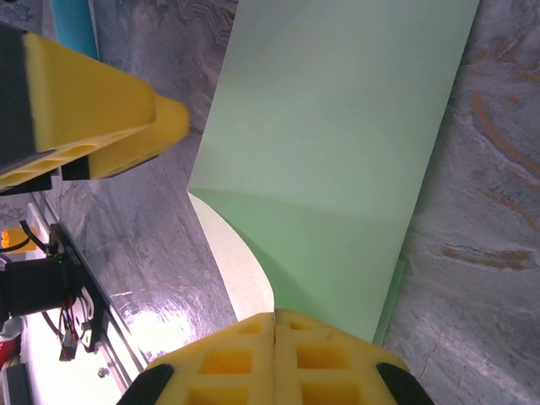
the mint-green paper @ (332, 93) distance along gripper axis: 6.1 cm
Camera frame vertical offset sign from the gripper's centerline for the mint-green paper: up
the mint-green paper side relative to gripper (left/right): right
